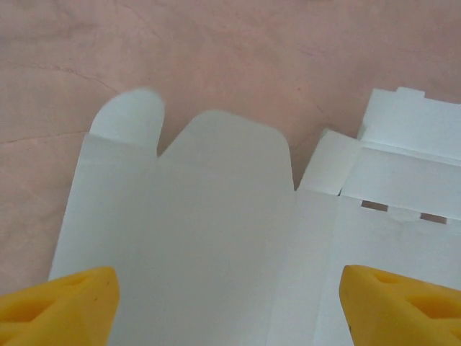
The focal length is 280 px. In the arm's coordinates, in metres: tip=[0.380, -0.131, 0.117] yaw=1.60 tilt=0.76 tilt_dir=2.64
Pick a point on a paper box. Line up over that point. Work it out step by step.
Paper box: at (226, 257)
Spot straight below the gripper: (161, 254)
Gap right in the picture ≈ 0.046 m
Gap up in the picture ≈ -0.004 m
Picture right, in the arm's axes = (cos(yaw), sin(yaw)) = (cos(1.60), sin(1.60)) = (-0.029, 1.000)
Picture up, in the arm's axes = (-sin(yaw), cos(yaw)) = (-1.000, -0.029)
Move = gap right × picture right + gap up × picture up = 0.046 × (-0.029, 1.000) + (-0.004) × (-1.000, -0.029) = (0.003, 0.046) m
Target = tip + move = (0.380, -0.131) + (0.003, 0.046) = (0.383, -0.085) m
Length of the move = √(0.003² + 0.046²) = 0.046 m
Lined up before moving (within 0.02 m)? 0.046 ≥ 0.02, so no
